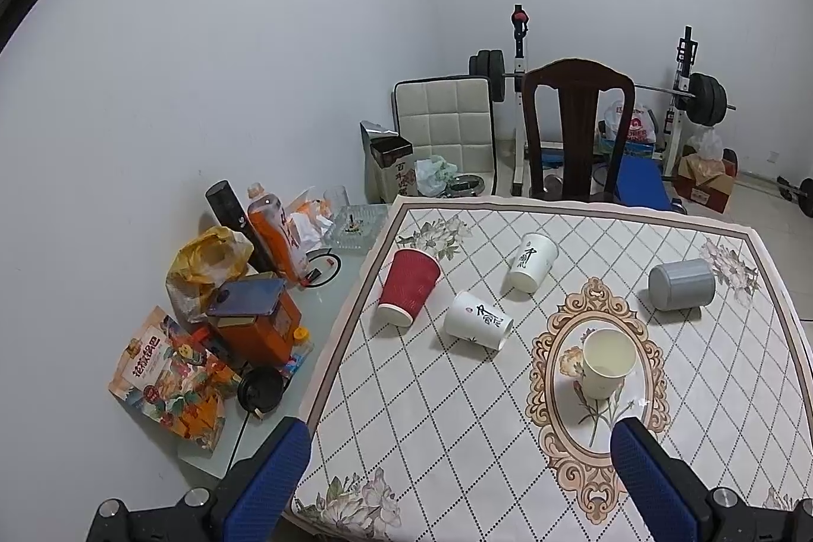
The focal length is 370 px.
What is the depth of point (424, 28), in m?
1.523
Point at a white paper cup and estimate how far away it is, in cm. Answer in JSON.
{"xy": [473, 320], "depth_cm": 52.3}
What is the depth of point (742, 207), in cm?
186.1
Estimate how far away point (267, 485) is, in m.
0.079
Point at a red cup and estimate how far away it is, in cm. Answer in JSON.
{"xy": [414, 275], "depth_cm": 58.7}
